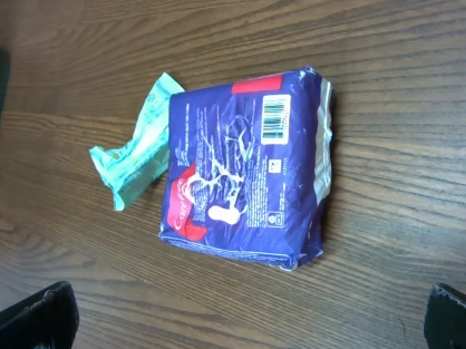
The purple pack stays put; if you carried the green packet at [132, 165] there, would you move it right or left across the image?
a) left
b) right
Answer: b
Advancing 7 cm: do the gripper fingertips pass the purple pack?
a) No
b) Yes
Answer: a
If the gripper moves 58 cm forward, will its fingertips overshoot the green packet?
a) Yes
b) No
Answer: a
